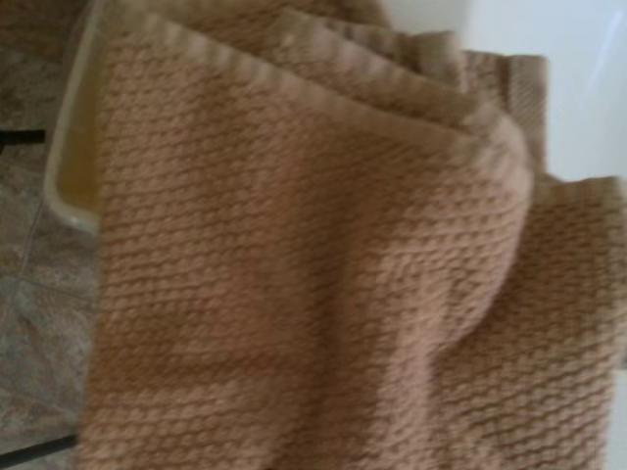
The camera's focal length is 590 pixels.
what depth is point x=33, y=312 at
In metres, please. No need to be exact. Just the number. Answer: 1.09
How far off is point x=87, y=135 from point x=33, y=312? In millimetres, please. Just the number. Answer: 490
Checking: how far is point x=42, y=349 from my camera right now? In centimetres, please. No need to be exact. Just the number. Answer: 109
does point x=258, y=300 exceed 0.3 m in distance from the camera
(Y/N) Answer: N
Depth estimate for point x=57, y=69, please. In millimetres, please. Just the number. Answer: 1104
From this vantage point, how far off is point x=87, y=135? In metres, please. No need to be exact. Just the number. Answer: 0.75
